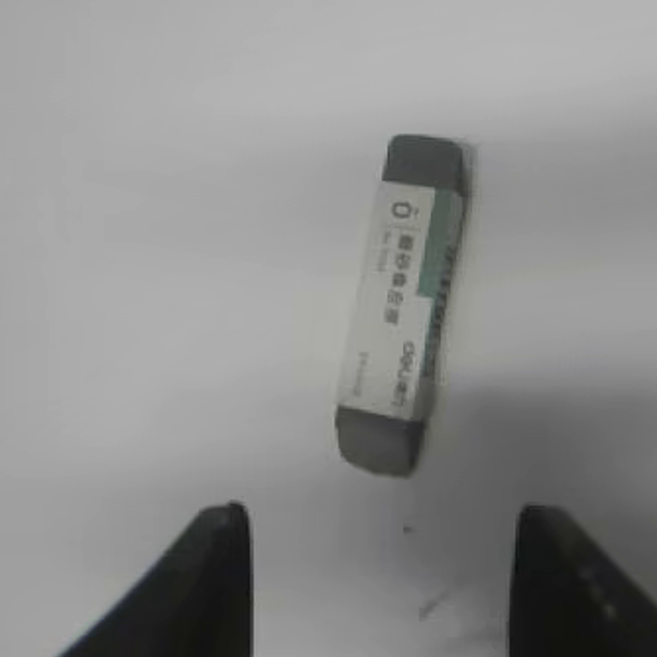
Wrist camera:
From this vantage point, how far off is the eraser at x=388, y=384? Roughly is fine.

18 centimeters

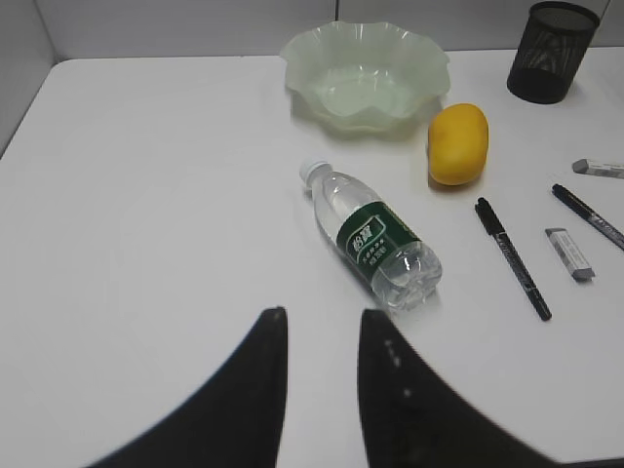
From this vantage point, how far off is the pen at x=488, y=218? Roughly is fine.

48 centimeters

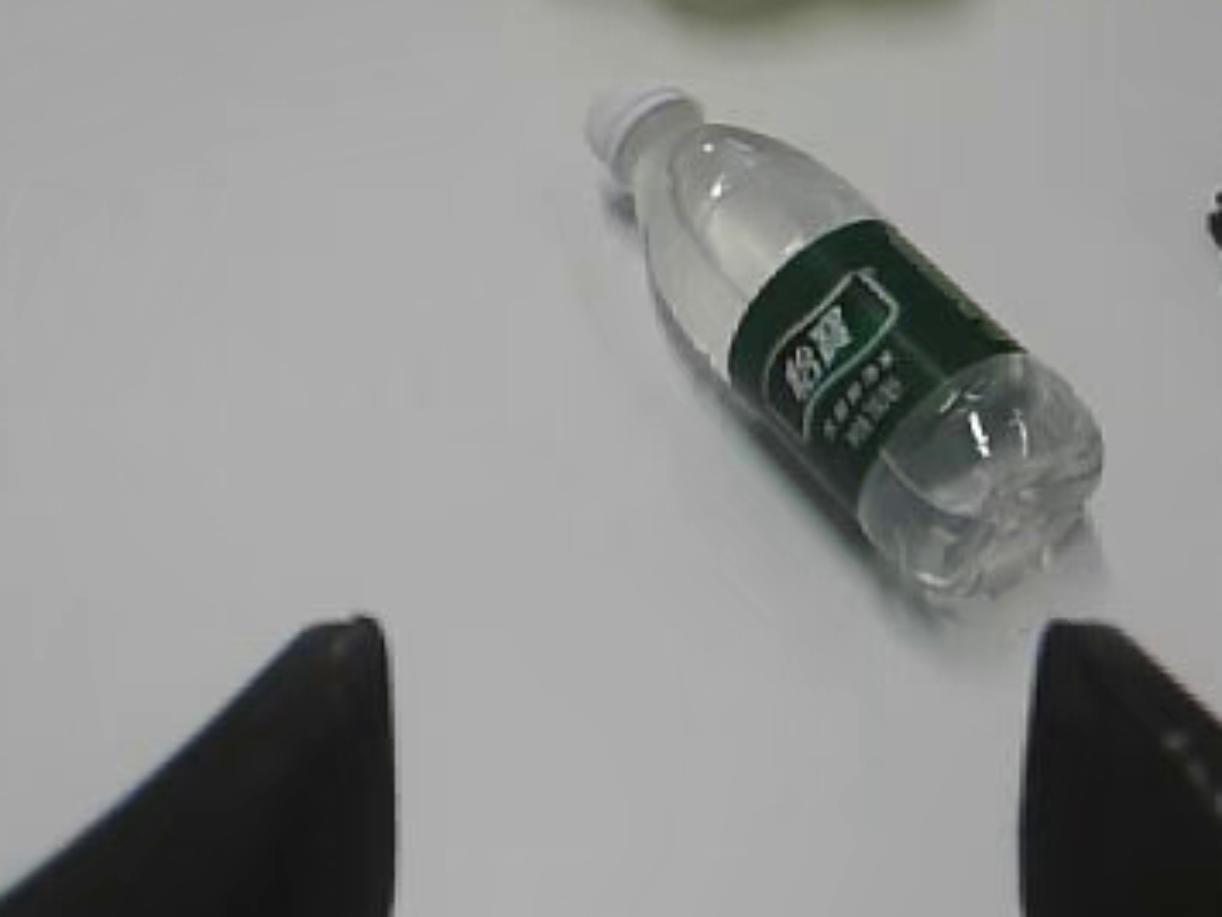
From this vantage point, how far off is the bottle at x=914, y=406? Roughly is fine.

39 centimeters

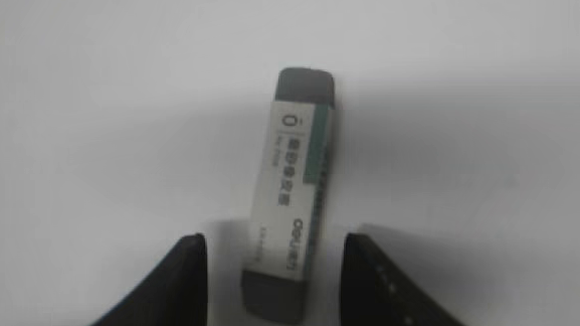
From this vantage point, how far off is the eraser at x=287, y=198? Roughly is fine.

12 centimeters

